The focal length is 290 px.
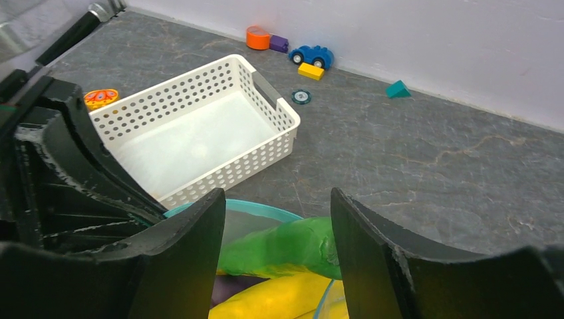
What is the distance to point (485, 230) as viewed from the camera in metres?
0.430

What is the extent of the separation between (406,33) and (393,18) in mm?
39

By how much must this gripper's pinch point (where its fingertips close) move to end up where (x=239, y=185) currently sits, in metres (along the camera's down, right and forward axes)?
(0.024, -0.065, 0.323)

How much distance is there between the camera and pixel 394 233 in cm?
8.6

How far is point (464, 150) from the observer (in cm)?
51.1

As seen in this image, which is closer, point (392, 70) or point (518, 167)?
point (518, 167)

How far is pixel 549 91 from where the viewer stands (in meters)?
0.515

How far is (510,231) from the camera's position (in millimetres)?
430

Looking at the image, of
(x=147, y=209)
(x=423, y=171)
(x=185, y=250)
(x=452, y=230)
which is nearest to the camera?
(x=185, y=250)

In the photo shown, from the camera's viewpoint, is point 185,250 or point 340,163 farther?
point 340,163

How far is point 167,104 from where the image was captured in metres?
0.510

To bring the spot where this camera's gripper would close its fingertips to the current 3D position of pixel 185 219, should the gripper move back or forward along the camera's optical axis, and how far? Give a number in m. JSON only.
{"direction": "back", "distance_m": 0.051}

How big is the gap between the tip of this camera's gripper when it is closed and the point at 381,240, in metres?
0.075

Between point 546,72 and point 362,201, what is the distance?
39.8 centimetres

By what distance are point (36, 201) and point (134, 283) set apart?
0.127 metres

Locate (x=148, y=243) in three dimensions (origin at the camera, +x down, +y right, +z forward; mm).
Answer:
(22, -36, 77)

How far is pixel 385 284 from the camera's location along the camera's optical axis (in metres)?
0.074

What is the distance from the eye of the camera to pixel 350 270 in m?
0.109

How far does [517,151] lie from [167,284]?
0.633 metres

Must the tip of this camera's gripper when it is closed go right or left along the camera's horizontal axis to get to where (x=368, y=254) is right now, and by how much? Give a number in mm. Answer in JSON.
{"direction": "right", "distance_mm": 29}

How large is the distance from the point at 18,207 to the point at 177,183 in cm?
33.8

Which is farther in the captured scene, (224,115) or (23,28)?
(224,115)

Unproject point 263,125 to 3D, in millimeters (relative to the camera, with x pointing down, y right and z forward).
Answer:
(-65, -31, 538)

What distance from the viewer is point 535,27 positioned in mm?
454

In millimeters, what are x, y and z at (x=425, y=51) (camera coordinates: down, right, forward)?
(-212, 282, 553)

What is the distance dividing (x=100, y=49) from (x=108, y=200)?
0.663 m

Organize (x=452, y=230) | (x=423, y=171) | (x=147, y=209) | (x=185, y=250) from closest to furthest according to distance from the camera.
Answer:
1. (x=185, y=250)
2. (x=147, y=209)
3. (x=452, y=230)
4. (x=423, y=171)
